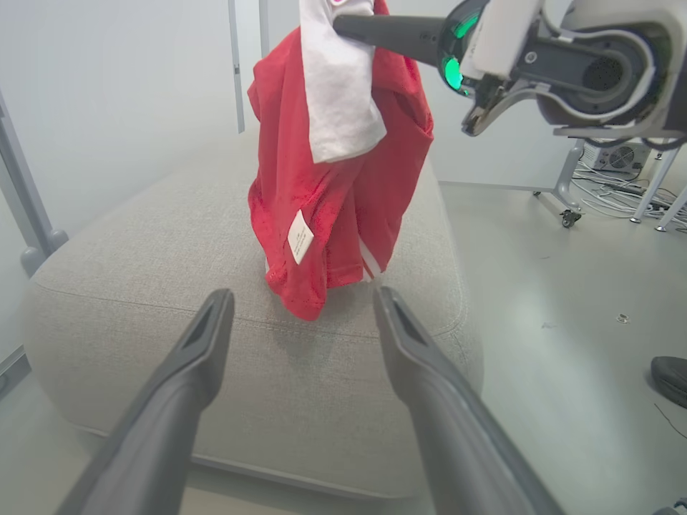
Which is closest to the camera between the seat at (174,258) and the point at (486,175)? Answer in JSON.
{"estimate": "seat at (174,258)"}
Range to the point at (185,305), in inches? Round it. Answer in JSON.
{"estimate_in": 14}
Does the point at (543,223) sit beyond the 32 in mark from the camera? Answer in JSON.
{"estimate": true}
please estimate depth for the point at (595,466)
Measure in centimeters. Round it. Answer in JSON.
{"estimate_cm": 57}
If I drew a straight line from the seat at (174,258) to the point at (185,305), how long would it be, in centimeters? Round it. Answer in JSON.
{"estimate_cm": 7}
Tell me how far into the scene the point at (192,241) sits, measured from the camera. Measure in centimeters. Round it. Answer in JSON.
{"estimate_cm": 41}
